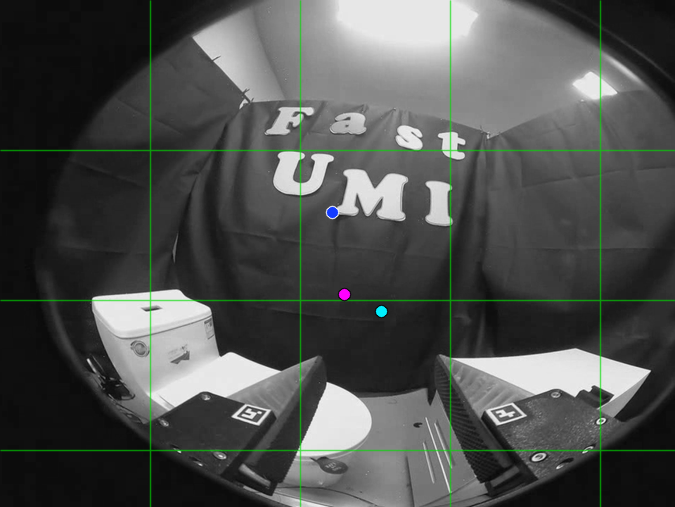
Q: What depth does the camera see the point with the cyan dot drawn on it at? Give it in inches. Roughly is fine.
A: about 44 in
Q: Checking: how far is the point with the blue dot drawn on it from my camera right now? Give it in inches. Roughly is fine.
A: about 46 in
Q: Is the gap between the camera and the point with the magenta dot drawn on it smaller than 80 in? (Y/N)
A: Y
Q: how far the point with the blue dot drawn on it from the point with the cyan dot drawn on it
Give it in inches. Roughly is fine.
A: about 25 in
